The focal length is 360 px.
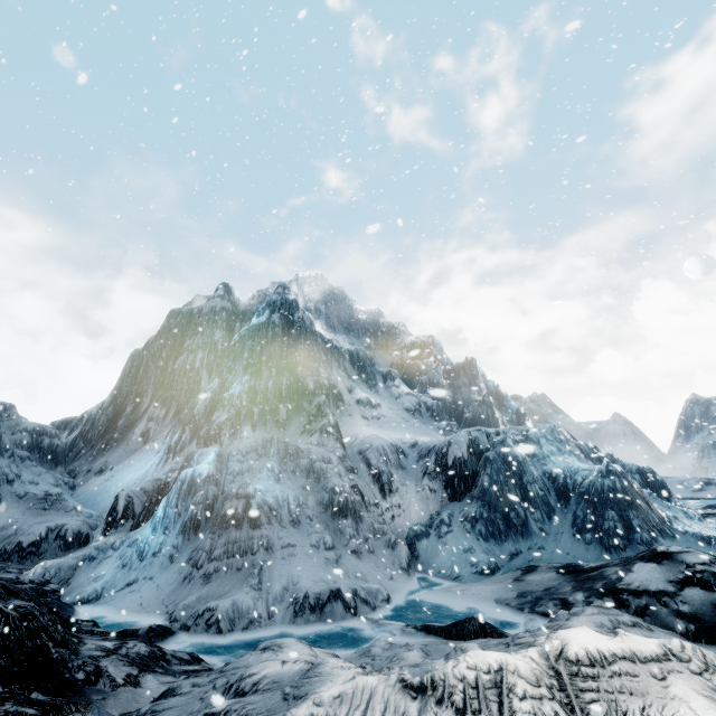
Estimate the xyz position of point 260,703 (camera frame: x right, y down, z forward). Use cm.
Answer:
(-83, 292, 303)

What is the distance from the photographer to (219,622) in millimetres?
7477

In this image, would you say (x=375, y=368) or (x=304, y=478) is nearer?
(x=304, y=478)

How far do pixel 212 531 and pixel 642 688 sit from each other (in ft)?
33.0

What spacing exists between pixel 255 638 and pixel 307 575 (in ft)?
6.42

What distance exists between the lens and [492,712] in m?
2.47

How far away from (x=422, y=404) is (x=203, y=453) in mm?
19990

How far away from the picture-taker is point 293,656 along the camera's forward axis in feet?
14.5

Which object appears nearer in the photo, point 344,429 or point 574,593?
point 574,593

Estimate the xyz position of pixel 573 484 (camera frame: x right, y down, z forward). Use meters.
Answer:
(8.17, 4.82, 13.59)

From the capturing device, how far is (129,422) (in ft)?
98.4

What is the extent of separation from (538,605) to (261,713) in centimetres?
765

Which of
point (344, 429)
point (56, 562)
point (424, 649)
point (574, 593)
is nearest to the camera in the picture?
point (424, 649)

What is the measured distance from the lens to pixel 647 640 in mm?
2891

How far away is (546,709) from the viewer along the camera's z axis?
2416mm

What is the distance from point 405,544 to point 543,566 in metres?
4.50

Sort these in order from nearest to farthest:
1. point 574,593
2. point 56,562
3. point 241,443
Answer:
point 574,593
point 56,562
point 241,443

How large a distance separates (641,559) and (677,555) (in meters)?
0.70

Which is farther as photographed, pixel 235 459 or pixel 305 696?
pixel 235 459

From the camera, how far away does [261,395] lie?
2345 cm

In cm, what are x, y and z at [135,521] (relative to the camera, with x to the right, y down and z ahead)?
(-838, 618, 1351)

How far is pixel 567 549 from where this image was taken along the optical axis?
11.4 metres

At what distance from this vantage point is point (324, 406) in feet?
63.1
